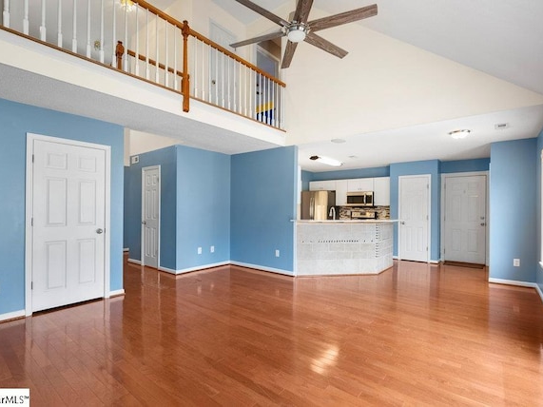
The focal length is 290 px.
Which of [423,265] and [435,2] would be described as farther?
[423,265]

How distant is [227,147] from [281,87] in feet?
4.77

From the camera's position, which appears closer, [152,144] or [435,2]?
[435,2]

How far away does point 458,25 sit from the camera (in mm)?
2540

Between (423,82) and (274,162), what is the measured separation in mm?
2714

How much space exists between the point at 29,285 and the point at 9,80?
2.17 meters

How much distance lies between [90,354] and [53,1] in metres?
5.62

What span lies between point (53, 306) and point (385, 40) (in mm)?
5535

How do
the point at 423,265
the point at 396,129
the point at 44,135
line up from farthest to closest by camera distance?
1. the point at 423,265
2. the point at 396,129
3. the point at 44,135

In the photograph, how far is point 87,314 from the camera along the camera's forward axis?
3.37 metres

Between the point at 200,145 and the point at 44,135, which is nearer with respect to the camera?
the point at 44,135

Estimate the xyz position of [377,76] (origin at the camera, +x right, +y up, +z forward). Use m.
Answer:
(1.53, 1.83, 4.14)

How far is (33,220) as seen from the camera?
3.36 metres

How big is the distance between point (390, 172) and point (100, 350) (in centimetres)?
651

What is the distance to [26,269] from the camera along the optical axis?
10.8ft

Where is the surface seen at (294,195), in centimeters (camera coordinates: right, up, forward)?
(41, 15, 519)

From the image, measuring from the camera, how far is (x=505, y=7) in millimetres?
2022

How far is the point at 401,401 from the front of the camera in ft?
5.97

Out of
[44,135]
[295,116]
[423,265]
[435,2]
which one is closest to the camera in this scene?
[435,2]

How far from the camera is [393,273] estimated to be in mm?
5346

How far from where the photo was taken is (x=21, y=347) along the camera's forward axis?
2567mm

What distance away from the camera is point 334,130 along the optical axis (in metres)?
4.59

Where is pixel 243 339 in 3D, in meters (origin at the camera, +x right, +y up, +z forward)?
(-0.25, -1.27, 2.69)
